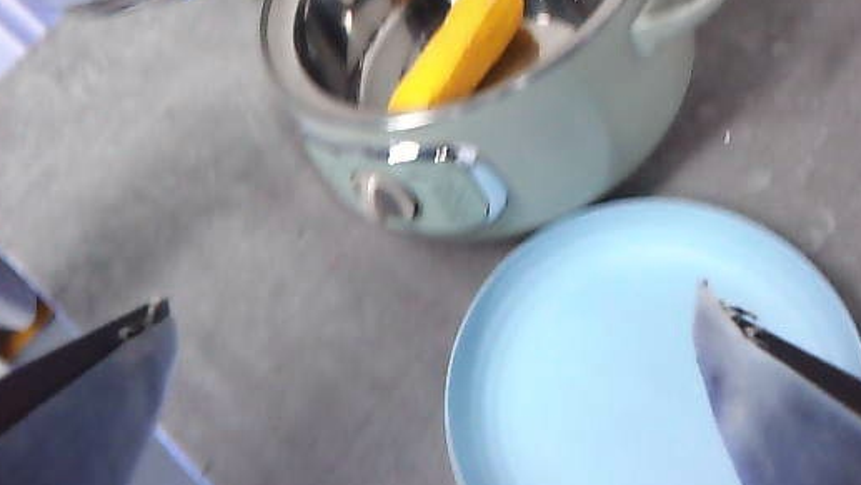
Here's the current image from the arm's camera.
(1) Check whether the plate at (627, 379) lies right of the TCP. True or false?
Solution: True.
(2) Would you say the steamer is left or right of the gripper? Reply in plain English.
Solution: Confirmed: right.
(3) How much do the fingers need to go left or right to get in line with the yellow corn in m? Reply in plain English.
Solution: Just about 0.013m to the right.
